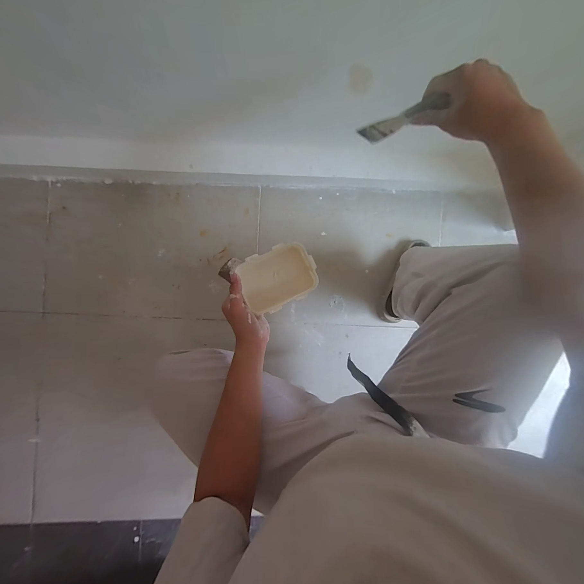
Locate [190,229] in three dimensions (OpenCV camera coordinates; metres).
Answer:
(-0.304, -0.187, 0.769)

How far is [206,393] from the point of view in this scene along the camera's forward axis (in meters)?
0.493

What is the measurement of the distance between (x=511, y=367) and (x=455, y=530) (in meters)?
0.221

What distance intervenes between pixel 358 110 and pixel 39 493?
138.6 cm

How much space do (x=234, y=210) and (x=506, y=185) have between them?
2.135ft

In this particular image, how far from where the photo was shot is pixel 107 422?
76.7 centimetres

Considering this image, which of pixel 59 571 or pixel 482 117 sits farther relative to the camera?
pixel 59 571

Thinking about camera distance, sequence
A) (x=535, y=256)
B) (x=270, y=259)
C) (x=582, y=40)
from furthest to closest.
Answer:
(x=582, y=40)
(x=270, y=259)
(x=535, y=256)

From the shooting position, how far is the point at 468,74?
32.3 centimetres

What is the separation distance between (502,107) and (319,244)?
1.739ft

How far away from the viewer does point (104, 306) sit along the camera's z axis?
0.745m

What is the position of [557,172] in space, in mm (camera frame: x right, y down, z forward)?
(291, -131, 280)

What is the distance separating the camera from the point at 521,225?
0.309 m

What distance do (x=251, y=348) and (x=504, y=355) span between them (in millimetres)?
361

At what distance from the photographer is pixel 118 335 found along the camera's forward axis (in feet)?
2.404

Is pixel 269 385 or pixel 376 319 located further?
pixel 376 319

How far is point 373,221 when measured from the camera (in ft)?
2.716

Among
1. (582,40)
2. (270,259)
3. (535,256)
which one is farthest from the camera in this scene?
(582,40)

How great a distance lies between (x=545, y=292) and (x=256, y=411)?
42.7 cm

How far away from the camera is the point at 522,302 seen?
0.312m

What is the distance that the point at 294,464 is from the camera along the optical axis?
44.3cm

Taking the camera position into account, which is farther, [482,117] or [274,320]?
[274,320]

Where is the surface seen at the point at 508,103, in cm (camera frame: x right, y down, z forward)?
(25.8, -22.4, 30.4)
